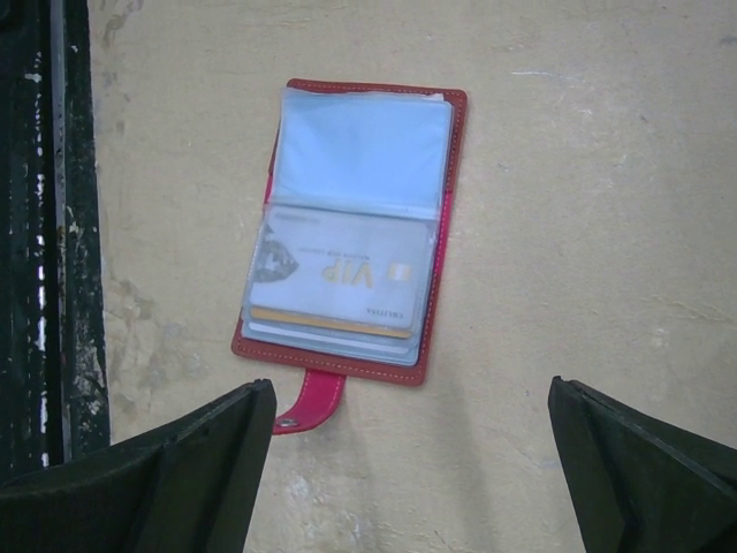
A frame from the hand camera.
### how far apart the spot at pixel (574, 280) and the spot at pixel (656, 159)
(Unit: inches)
That's roughly 3.0 in.

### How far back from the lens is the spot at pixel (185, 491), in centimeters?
About 9.9 cm.

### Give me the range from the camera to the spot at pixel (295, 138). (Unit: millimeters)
The depth is 280 mm.

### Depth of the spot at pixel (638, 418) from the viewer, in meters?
About 0.093 m from the camera.

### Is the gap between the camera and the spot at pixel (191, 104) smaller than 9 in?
no

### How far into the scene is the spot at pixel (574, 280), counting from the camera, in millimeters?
Maybe 241 mm.

